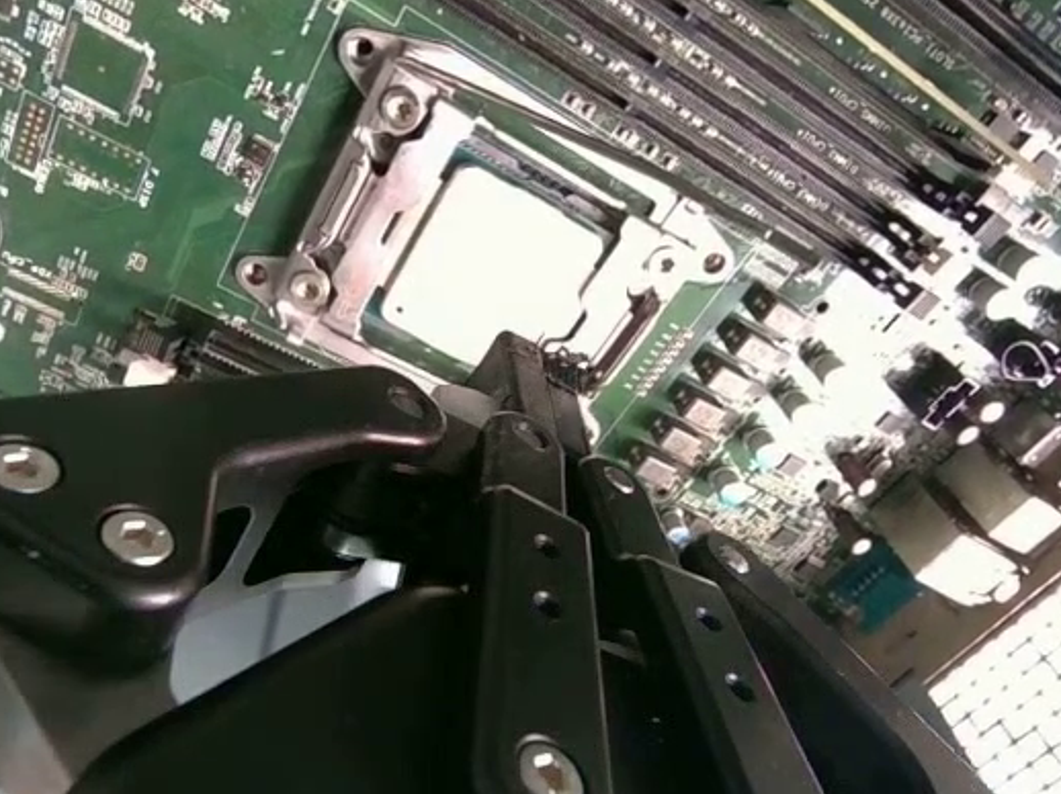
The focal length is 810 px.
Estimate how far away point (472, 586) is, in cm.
8.8
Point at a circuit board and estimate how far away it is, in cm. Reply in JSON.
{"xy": [146, 105], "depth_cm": 17.2}
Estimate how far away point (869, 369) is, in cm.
21.3
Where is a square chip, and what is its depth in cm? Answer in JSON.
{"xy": [101, 66], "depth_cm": 16.8}
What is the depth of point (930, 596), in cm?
23.5
